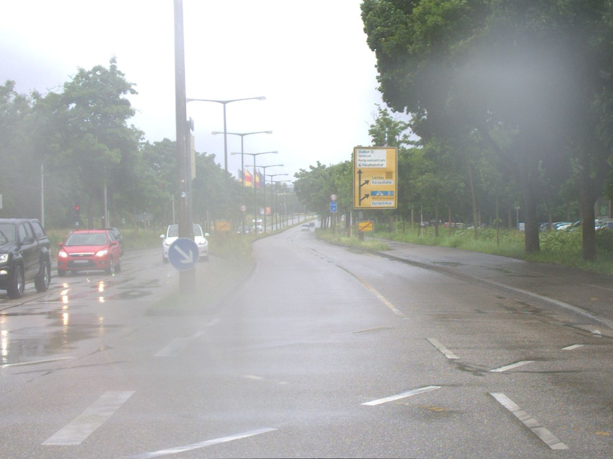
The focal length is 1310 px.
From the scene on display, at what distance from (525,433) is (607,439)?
62cm

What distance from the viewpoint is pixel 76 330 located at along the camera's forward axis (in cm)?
2339

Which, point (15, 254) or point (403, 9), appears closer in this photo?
point (15, 254)

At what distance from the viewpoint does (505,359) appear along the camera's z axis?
14.9 meters

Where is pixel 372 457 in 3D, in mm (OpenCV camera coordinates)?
(424, 1447, 8384)

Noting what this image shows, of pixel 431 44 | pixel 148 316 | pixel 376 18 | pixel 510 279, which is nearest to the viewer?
pixel 148 316

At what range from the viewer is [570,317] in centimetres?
2308

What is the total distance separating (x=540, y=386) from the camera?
40.4 feet

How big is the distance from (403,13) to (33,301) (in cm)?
2588

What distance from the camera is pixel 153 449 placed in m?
8.75

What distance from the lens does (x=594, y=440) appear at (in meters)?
9.14

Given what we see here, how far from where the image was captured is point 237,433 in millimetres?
9457

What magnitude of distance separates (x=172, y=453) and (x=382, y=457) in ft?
4.51

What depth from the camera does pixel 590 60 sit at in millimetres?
30081

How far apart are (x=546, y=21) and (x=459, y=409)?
20.1m

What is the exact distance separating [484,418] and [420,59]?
3754 cm

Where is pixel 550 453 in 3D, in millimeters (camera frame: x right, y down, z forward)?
(1615, 1472, 8678)

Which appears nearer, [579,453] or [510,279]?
[579,453]

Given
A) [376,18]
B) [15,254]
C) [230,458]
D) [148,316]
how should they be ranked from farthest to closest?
[376,18], [15,254], [148,316], [230,458]

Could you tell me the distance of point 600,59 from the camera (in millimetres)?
30039

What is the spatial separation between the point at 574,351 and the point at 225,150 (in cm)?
939

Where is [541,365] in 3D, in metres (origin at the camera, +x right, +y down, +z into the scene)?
(2.60, 1.49, 14.47)

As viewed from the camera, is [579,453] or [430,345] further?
[430,345]
